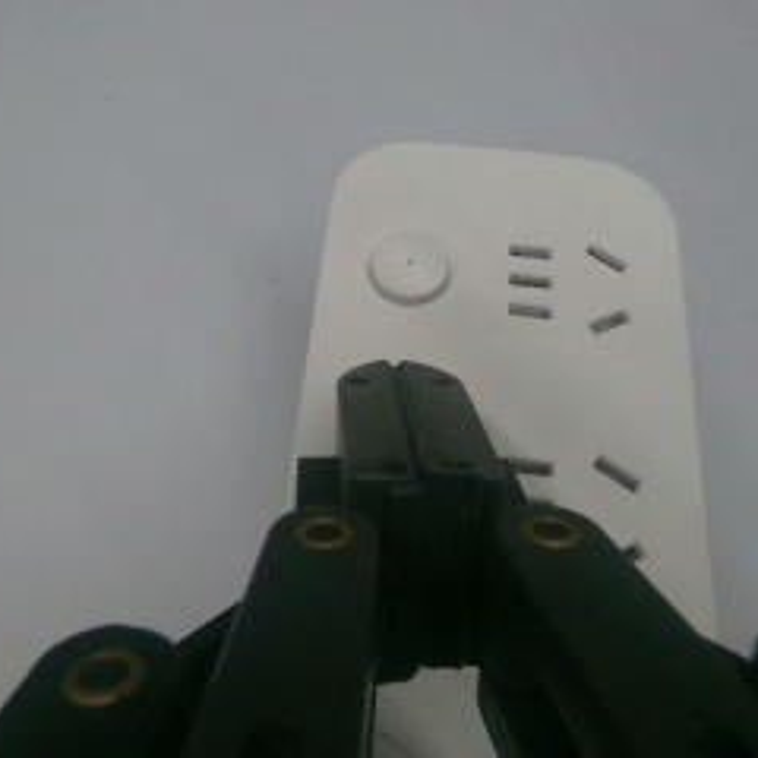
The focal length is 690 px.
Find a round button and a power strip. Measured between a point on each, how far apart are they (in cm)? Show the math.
Round button: at (409, 260), depth ~ 12.7 cm
Power strip: at (503, 273), depth ~ 12.8 cm
Gap in the image plane ~ 1.8 cm
Depth gap = 12.8 - 12.7 = 0.1 cm
Distance = sqrt(gap in the image plane**2 + depth gap**2) = sqrt(1.8**2 + 0.1**2) = 1.8 cm
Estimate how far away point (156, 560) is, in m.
0.137
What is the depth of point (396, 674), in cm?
7.5
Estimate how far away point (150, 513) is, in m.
0.141
